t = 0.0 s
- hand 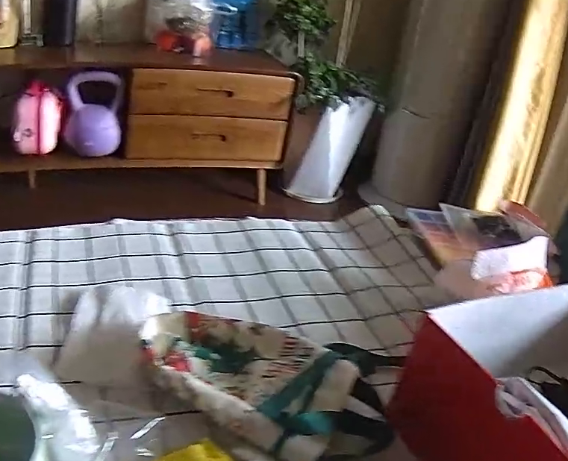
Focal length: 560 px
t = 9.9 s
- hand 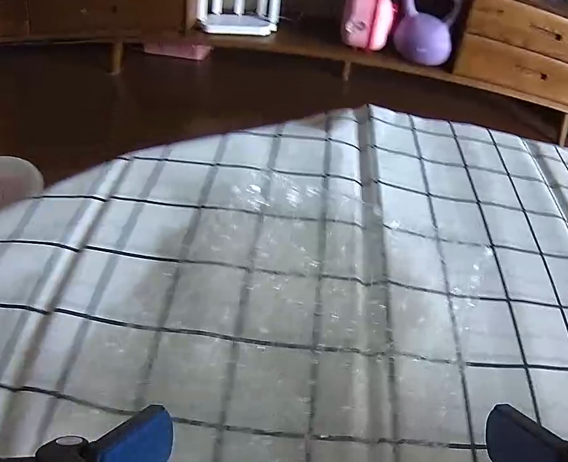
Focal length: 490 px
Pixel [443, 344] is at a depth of 0.23 metres.
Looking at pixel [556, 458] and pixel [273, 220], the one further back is pixel [273, 220].
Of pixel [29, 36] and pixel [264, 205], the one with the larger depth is pixel [29, 36].
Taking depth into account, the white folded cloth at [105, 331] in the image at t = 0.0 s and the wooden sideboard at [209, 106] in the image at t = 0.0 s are 1.29 metres apart.
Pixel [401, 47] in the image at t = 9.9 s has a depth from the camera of 1.40 metres.
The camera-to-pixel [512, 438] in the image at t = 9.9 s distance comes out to 0.11 metres.
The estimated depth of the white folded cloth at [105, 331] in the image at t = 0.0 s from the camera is 0.46 metres.
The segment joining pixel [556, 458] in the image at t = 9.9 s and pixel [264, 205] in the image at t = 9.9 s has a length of 0.24 metres.
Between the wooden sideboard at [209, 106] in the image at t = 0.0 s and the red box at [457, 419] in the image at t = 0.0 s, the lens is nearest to the red box.
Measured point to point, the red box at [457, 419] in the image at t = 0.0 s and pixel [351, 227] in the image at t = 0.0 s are 0.40 metres apart.
